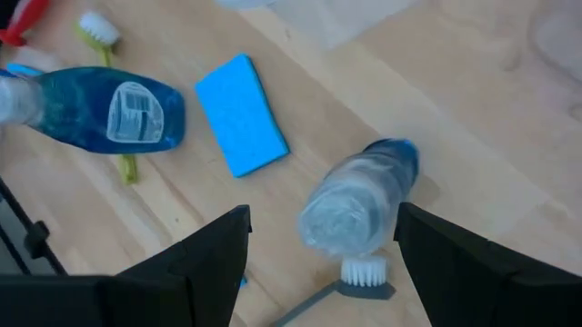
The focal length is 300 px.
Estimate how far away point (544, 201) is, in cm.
21.0
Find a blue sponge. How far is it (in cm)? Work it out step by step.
Location: (229, 90)
Edges: (219, 67), (262, 165)
Span in the image = sqrt((262 - 219)^2 + (165 - 67)^2) = 107 px
True span ≈ 10.4 cm
Depth = focal length * true span / span in the image = 300 * 10.4 / 107 = 29.2 cm
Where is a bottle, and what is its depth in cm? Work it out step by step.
Location: (104, 109)
Edges: (92, 67), (92, 151)
Span in the image = 151 - 67 = 84 px
True span ≈ 6.8 cm
Depth = focal length * true span / span in the image = 300 * 6.8 / 84 = 24.3 cm
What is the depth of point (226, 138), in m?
0.285
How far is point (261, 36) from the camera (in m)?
0.281
